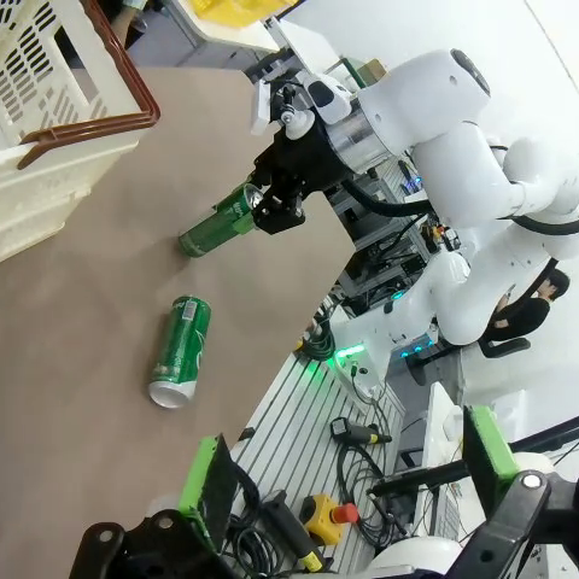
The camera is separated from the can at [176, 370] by 20 in.
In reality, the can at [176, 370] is 2 in wide.
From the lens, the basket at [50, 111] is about 15 in away.
